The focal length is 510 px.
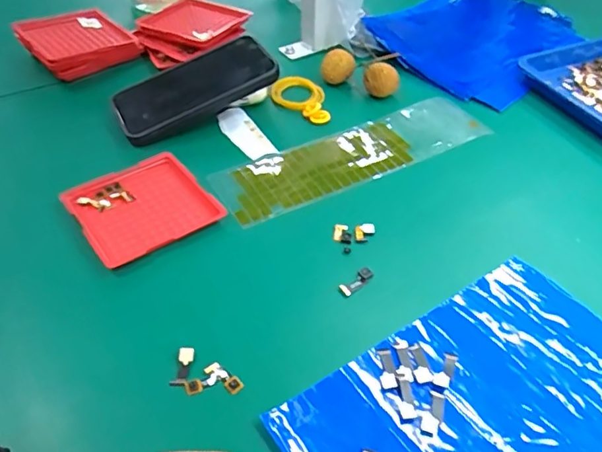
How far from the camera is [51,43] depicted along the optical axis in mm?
576

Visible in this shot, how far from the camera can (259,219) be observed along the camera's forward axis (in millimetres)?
418

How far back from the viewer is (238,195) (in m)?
0.431

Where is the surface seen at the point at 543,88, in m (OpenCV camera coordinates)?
(0.262, -0.148, 0.556)

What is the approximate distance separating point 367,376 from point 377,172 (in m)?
0.207

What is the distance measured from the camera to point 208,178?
17.55 inches

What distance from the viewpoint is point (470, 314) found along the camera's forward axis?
1.169 feet

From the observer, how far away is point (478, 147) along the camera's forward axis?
496 mm

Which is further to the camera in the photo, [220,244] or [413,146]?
[413,146]

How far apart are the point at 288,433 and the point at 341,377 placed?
0.159 feet

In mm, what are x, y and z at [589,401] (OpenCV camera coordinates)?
(176, 107, 313)

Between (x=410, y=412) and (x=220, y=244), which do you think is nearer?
(x=410, y=412)

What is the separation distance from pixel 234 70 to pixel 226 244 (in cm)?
19.1

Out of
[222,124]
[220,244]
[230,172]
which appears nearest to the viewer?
[220,244]

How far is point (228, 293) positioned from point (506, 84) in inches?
15.20

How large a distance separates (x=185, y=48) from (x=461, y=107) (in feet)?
1.004

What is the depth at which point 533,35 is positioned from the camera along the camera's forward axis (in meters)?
0.661

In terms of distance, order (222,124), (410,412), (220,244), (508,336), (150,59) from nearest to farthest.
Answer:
(410,412), (508,336), (220,244), (222,124), (150,59)

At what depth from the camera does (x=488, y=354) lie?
336 millimetres

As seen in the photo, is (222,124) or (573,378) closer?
(573,378)

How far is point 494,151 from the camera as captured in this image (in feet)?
1.637

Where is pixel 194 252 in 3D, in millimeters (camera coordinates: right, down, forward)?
(-83, 20, 400)
